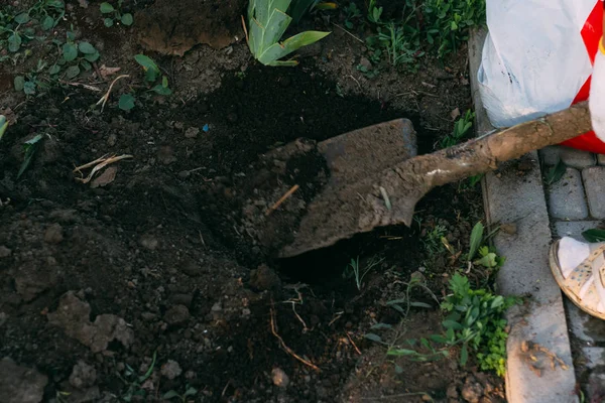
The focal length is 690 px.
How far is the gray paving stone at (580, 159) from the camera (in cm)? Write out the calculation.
Opposite edges: (560, 155), (596, 163)
Real span ≈ 15.8 cm
Apparent span = √((596 - 560)² + (163 - 155)²) = 37 px
Distance = focal length · real span / apparent span = 690 · 15.8 / 37 = 294.6 cm
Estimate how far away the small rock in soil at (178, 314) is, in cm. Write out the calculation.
Opposite edges: (164, 315), (189, 315)
Real span ≈ 8.7 cm
Apparent span = 189 - 164 = 25 px
Distance = focal length · real span / apparent span = 690 · 8.7 / 25 = 240.1 cm
